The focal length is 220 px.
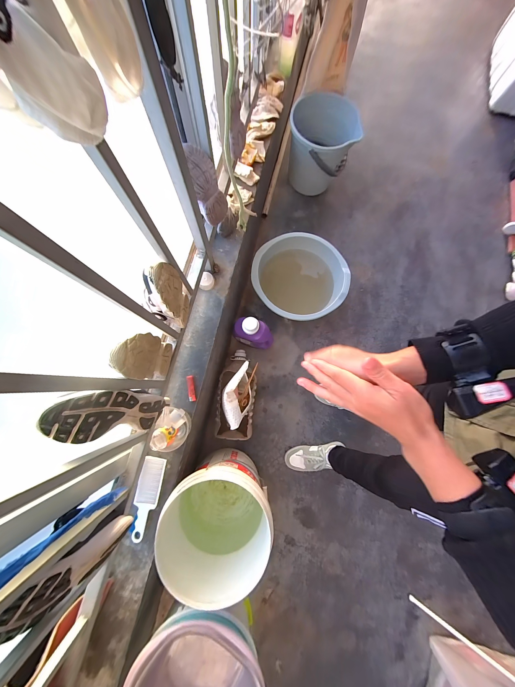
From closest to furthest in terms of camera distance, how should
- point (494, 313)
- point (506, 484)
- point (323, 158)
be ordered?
point (506, 484)
point (494, 313)
point (323, 158)

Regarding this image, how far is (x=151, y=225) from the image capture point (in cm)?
36.8

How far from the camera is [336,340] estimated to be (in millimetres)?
1039

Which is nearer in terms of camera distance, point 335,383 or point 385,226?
point 335,383

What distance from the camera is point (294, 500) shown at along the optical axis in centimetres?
91.8

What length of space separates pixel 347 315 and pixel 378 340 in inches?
7.08

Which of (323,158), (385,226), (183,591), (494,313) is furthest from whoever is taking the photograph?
(385,226)

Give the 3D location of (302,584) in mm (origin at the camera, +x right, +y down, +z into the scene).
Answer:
(171, 924, 861)

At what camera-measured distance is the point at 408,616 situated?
83.2cm

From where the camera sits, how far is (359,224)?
1.148m

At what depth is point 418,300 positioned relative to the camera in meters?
1.085

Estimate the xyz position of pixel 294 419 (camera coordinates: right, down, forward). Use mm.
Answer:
(163, 333, 980)

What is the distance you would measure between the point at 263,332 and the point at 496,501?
2.225 ft

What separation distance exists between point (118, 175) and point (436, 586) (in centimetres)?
153.4

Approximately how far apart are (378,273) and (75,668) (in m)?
1.576

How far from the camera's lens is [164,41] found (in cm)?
27.9

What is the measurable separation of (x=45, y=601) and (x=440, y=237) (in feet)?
5.829

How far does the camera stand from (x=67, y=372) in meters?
0.447

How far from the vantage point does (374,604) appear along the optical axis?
2.778ft

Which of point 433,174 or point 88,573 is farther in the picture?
point 433,174

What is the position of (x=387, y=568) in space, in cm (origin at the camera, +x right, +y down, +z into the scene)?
(50.8, 87.7, 87.6)

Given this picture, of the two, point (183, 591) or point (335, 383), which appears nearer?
point (335, 383)

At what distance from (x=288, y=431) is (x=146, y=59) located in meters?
1.038
